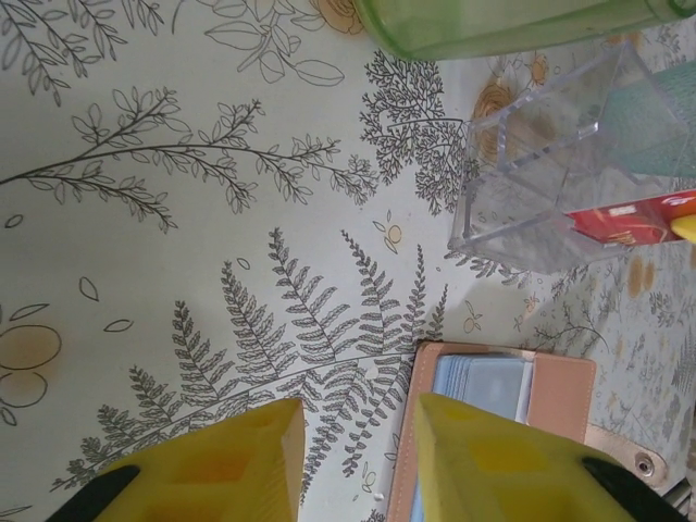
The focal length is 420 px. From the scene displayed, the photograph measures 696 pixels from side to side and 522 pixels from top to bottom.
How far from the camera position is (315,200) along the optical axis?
5.88 inches

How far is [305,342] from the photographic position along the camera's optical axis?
152 millimetres

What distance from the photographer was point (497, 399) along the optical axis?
0.700ft

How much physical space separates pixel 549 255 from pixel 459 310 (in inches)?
3.40

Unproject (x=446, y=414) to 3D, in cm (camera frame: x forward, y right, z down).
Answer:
(8.0, 1.8, 2.9)

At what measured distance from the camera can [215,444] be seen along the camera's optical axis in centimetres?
7.1

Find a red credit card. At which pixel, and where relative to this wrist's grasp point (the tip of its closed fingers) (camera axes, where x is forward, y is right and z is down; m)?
(631,221), offset (0.086, 0.118, -0.052)

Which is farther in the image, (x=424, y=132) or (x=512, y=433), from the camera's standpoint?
(x=424, y=132)

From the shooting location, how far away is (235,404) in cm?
13.7

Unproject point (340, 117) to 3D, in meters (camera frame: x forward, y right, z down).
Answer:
(0.153, -0.004, -0.052)

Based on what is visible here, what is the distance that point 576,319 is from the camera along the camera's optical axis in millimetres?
305

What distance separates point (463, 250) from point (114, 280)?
0.153m

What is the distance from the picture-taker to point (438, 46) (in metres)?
0.145

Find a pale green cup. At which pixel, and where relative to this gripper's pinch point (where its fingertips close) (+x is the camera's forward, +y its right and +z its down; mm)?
[511,22], offset (27, 44, -103)

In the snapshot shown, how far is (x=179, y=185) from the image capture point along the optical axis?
4.69 inches

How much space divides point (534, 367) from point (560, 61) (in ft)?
0.604

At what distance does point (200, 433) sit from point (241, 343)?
0.063m

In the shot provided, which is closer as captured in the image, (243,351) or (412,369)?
(243,351)

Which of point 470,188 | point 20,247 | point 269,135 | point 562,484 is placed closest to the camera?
point 562,484
